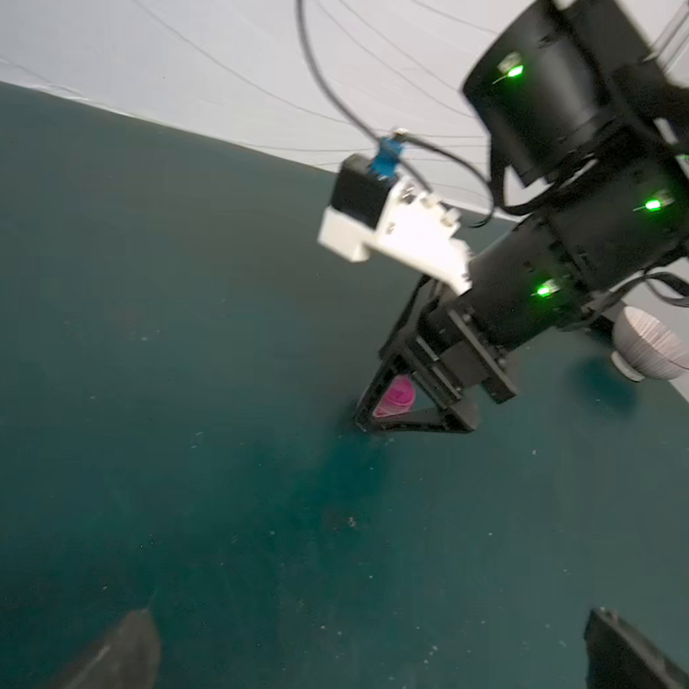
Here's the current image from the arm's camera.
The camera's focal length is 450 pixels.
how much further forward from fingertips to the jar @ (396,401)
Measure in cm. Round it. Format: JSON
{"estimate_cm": 22}

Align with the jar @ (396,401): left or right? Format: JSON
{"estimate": "right"}

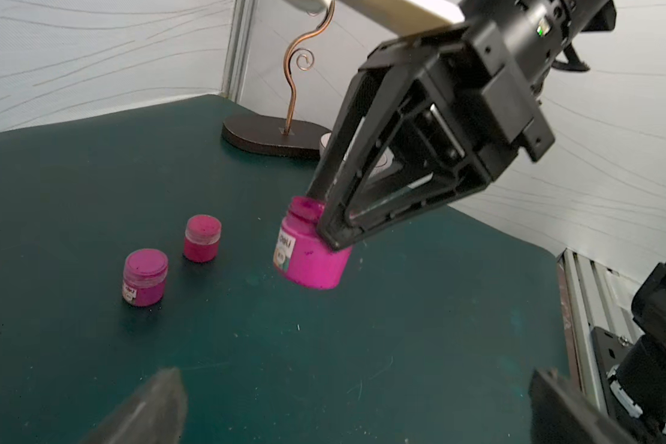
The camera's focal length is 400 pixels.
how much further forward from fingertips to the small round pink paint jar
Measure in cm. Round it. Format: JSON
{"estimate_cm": 8}

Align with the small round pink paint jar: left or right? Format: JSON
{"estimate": "left"}

